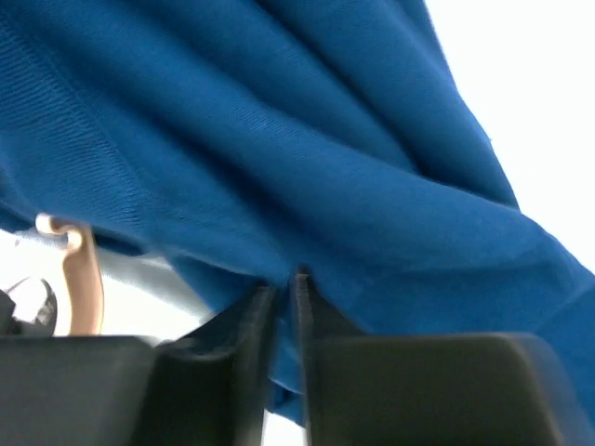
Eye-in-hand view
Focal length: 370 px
In terms of distance to the camera, which is greater: the point at (301, 211) or the point at (75, 73)?
the point at (301, 211)

how far the spot @ (280, 139) from the point at (301, 211)
I need it in millimetres.
27 mm

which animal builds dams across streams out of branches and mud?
The beaver

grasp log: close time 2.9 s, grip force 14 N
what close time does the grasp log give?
The log gives a close time of 2.9 s.

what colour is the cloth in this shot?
The cloth is blue.

What distance separates the point at (579, 85) from the camera? I need it in millimetres.
264 mm

What's the z-distance of the spot @ (280, 139) from the camera? I need it in millimetres.
120 mm

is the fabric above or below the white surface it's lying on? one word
Above

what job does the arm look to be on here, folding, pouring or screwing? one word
Folding

